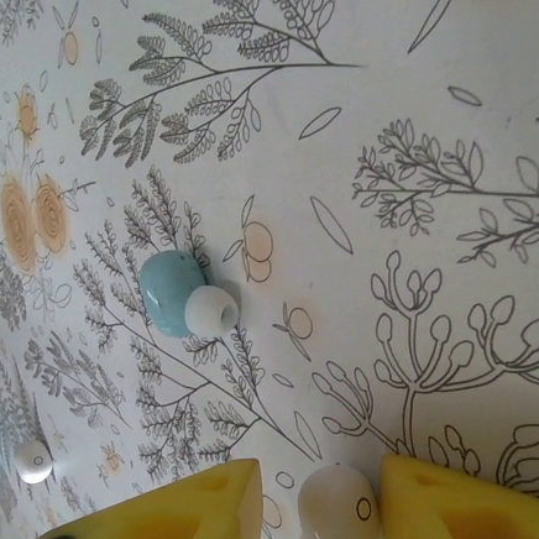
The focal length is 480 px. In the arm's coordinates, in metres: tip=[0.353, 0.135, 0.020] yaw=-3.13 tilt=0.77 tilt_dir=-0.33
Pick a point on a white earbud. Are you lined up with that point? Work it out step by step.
White earbud: pixel (339, 535)
Where the gripper would land if lowered straight down: (321, 480)
Offset right in the image: about 0.007 m
Offset up in the image: about -0.006 m
Image right, in the arm's axes = (cos(yaw), sin(yaw)) = (cos(-3.13), sin(-3.13)) = (-1.000, -0.012)
Image up, in the arm's axes = (-sin(yaw), cos(yaw)) = (0.012, -1.000)
Move = offset right * image right + offset up * image up = 0.007 * (-1.000, -0.012) + (-0.006) * (0.012, -1.000) = (-0.007, 0.006) m
New position = tip + move = (0.353, 0.135) + (-0.007, 0.006) = (0.346, 0.141) m
Distance to move = sqrt((-0.007)^2 + 0.006^2) = 0.009 m
Lined up (within 0.02 m)? 0.009 < 0.02, so yes
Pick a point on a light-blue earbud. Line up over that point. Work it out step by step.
Light-blue earbud: pixel (182, 296)
Where the gripper would land if lowered straight down: (321, 480)
Offset right in the image: about -0.041 m
Offset up in the image: about 0.032 m
Image right, in the arm's axes = (cos(yaw), sin(yaw)) = (cos(-3.13), sin(-3.13)) = (-1.000, -0.012)
Image up, in the arm's axes = (-sin(yaw), cos(yaw)) = (0.012, -1.000)
Move = offset right * image right + offset up * image up = -0.041 * (-1.000, -0.012) + 0.032 * (0.012, -1.000) = (0.041, -0.032) m
New position = tip + move = (0.353, 0.135) + (0.041, -0.032) = (0.394, 0.103) m
Distance to move = sqrt(0.041^2 + (-0.032)^2) = 0.052 m
Already lined up (within 0.02 m)? 0.052 >= 0.02, so no
